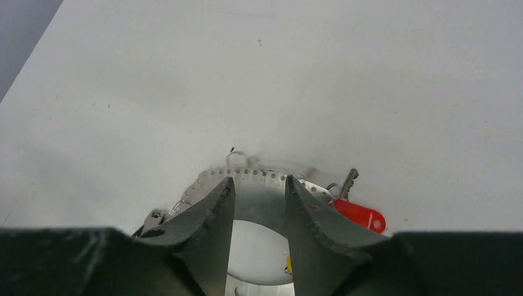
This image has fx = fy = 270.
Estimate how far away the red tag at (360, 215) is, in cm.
20.6
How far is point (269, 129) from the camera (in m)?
0.271
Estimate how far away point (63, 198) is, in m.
0.358
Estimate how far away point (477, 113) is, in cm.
20.5
